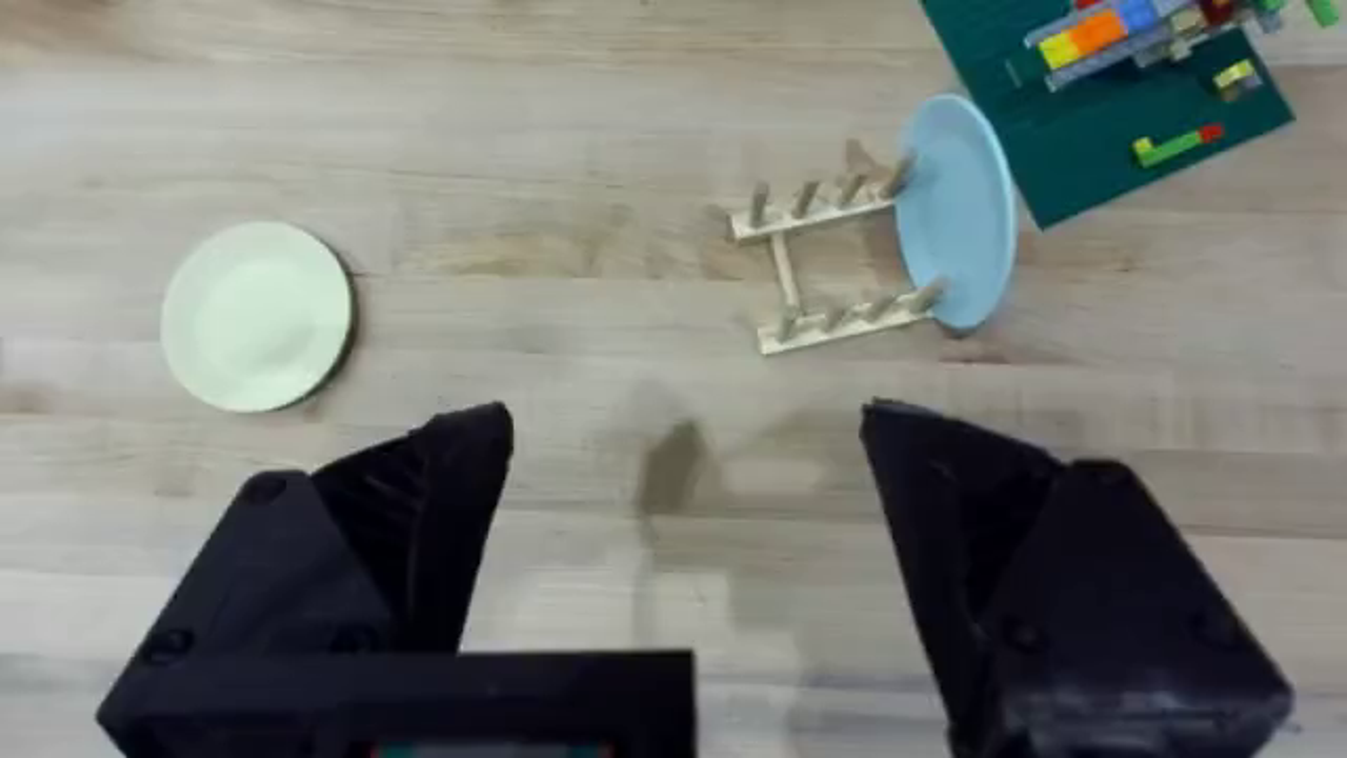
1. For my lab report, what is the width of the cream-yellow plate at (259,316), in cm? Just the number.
12.0
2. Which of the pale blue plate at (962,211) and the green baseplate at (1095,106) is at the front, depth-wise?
pale blue plate
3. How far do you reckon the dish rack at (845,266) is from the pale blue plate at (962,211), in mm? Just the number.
87
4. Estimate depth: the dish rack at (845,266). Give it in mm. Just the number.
448
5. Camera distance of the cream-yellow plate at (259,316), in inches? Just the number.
18.0
